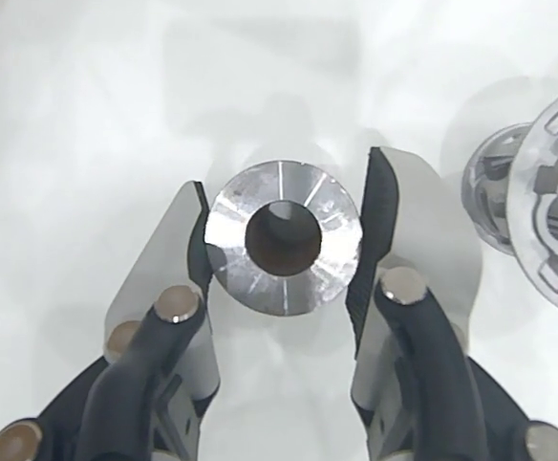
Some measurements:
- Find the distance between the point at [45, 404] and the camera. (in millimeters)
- 183 mm
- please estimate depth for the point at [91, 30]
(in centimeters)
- 15.5 cm
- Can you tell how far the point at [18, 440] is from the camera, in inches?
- 2.9 in
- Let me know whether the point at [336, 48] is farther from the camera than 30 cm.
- no
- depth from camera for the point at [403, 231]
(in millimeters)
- 94 mm
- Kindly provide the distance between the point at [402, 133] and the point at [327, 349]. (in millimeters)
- 79 mm
